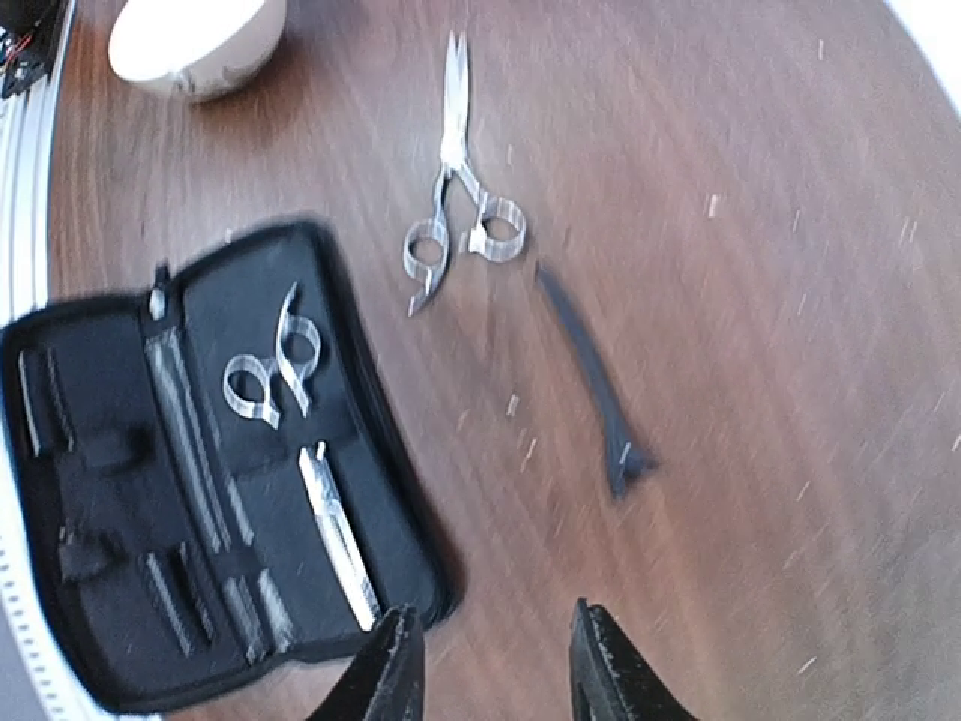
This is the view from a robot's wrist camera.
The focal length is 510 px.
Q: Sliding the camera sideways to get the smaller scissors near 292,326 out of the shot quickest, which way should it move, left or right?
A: Right.
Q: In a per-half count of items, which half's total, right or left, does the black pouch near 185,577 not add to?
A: Right.
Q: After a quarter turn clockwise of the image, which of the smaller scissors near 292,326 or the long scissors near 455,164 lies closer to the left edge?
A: The smaller scissors.
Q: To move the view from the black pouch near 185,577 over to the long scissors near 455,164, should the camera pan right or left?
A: Right.
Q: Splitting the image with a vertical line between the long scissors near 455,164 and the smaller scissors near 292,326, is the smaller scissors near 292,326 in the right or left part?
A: Left.
